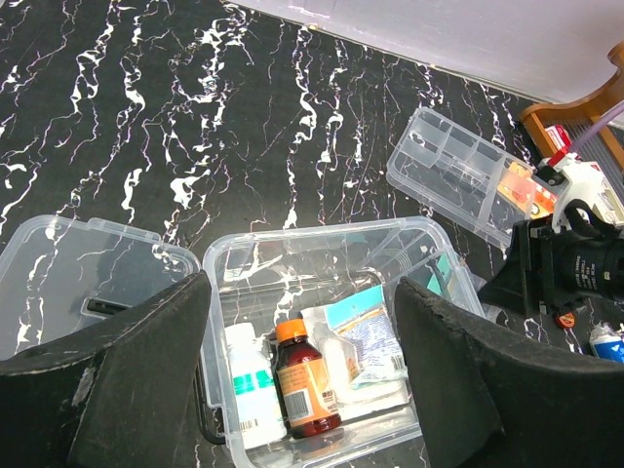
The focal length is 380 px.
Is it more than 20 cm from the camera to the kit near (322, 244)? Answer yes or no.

yes

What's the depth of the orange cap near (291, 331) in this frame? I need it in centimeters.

35.3 cm

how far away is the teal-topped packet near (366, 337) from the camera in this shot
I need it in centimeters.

36.6 cm

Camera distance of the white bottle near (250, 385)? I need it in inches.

12.3 in

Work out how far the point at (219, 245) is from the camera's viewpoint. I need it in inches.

10.8 in

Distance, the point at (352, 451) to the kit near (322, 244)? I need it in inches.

6.2 in

